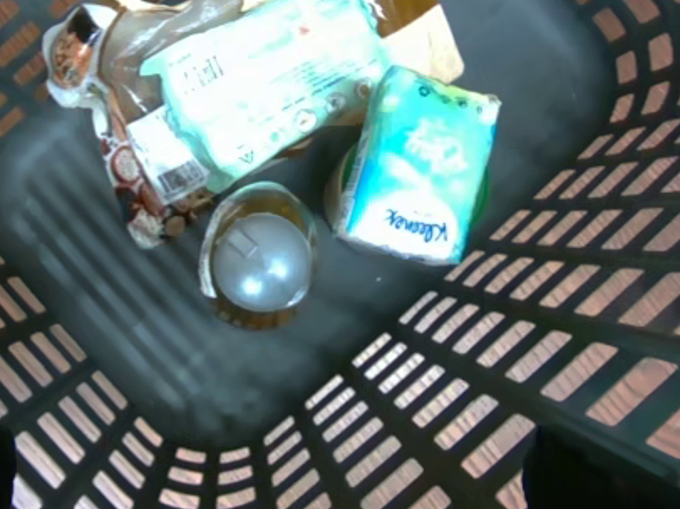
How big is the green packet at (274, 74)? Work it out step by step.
True span ≈ 12.2 cm
Edge pixels: (175, 130), (372, 19)
Span in pixels = √((372 − 175)² + (130 − 19)²) = 226 px
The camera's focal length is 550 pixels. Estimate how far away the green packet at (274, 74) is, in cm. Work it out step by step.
Distance from the camera = focal length × true span ÷ span in pixels = 550 × 12.2 ÷ 226 = 29.7 cm
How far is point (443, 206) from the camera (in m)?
0.227
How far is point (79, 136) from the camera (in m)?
0.327
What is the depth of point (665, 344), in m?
0.161
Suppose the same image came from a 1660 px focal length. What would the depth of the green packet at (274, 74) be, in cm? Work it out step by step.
Distance from the camera = focal length × true span ÷ span in pixels = 1660 × 12.2 ÷ 226 = 89.6 cm
